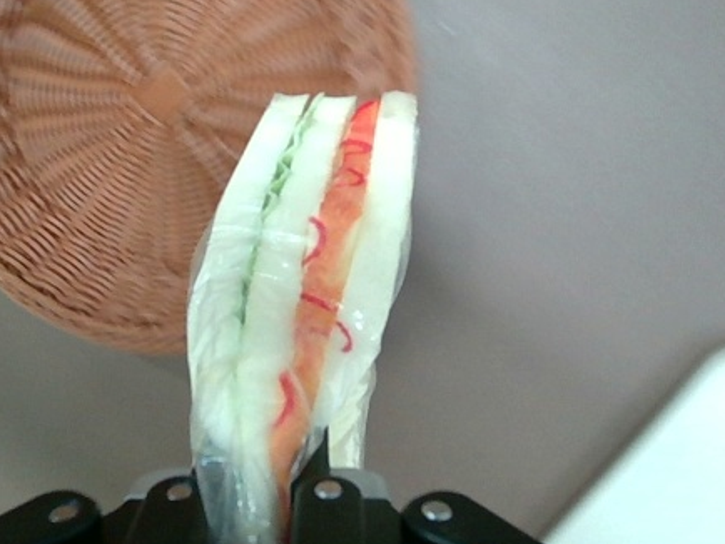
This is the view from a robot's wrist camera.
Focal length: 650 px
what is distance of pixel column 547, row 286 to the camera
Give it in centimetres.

roughly 40.1 cm

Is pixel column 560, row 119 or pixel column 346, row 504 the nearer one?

pixel column 346, row 504

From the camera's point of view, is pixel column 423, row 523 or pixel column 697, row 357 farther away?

pixel column 697, row 357

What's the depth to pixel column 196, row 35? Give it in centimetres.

roughly 36.7 cm

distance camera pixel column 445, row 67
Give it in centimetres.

roughly 37.4 cm

